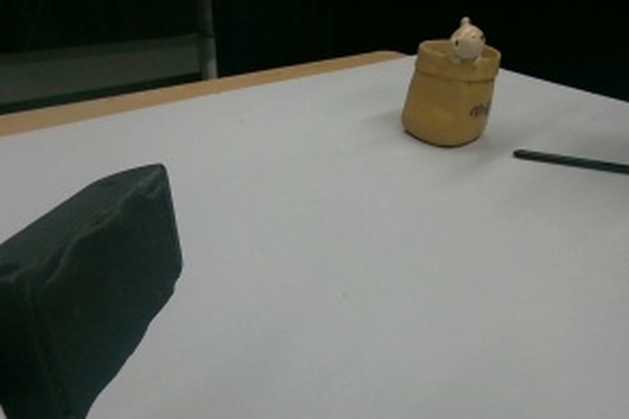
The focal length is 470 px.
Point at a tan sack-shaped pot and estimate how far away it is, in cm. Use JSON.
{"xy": [452, 86], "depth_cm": 39.1}
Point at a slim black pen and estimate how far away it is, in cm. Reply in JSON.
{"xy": [527, 154], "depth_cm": 41.5}
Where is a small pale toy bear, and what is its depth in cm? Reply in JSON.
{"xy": [467, 39], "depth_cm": 36.4}
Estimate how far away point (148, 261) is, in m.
0.073
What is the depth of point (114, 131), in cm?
37.8
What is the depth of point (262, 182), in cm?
33.3
